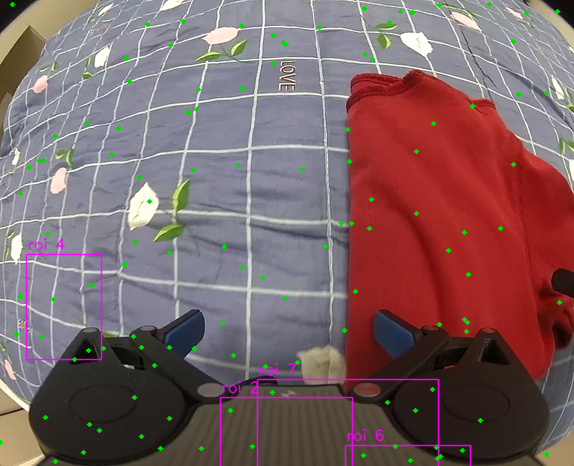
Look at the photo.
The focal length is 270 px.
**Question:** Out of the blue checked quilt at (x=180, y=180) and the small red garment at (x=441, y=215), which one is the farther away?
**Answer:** the blue checked quilt

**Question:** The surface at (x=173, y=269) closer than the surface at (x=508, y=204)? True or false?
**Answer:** false

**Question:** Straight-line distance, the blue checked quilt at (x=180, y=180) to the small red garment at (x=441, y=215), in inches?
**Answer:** 9.0 inches

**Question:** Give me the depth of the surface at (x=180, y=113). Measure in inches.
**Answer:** 9.8 inches

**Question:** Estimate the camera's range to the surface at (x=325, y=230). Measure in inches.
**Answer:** 8.6 inches

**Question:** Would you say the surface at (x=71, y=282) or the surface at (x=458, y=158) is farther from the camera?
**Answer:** the surface at (x=71, y=282)

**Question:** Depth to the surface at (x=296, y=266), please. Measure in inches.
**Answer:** 8.5 inches

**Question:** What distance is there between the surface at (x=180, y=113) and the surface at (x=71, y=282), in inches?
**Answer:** 9.4 inches

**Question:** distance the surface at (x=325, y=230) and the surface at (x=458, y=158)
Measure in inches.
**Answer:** 4.9 inches

